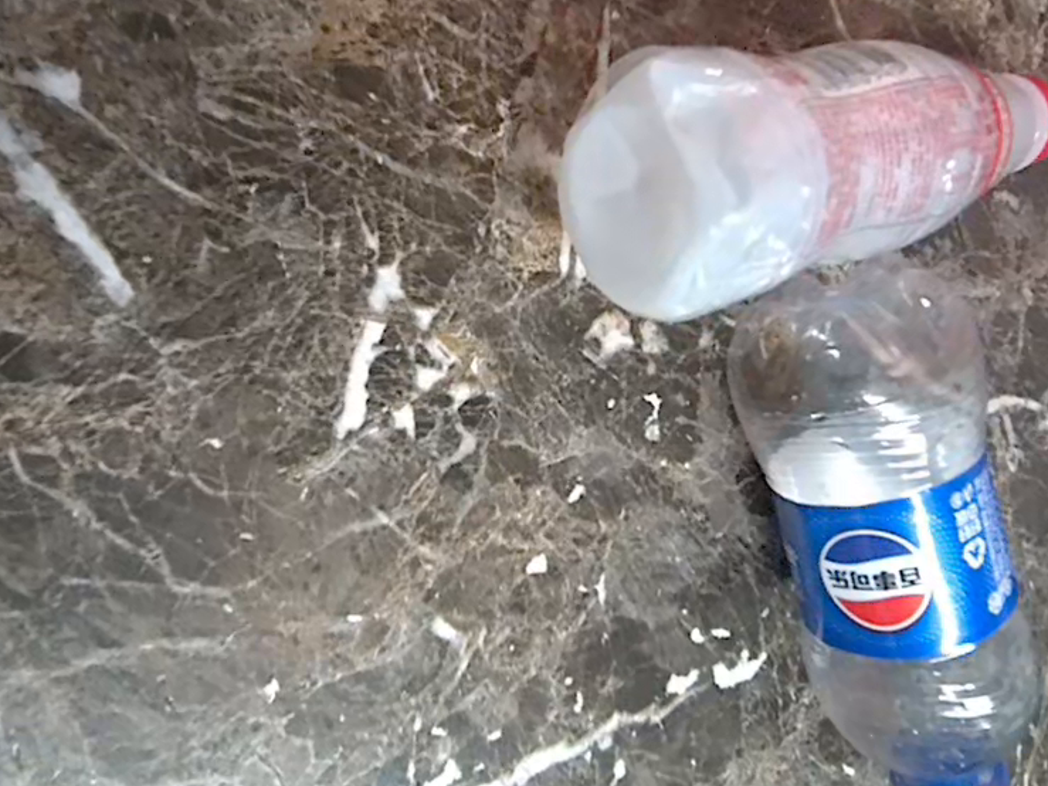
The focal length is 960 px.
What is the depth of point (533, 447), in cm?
24.4
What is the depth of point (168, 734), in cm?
19.6
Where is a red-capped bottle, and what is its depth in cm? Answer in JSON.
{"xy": [789, 166], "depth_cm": 20.1}
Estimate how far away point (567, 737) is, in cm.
24.8
